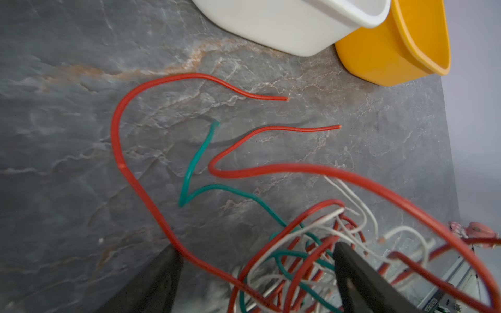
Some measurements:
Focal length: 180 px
Q1. Would you say the yellow bin seen at (392, 53) is less than 0.4m from the gripper's fingertips?
(A) Yes
(B) No
A1. (A)

Q2. How would you describe where the white bin seen at (296, 26) is, relative to the fingers, on all three gripper axes?
(A) 0.031m to the left, 0.106m up and 0.083m forward
(B) 0.031m to the right, 0.106m up and 0.083m forward
(C) 0.031m to the right, 0.106m down and 0.083m forward
(D) 0.031m to the left, 0.106m down and 0.083m forward
A2. (B)

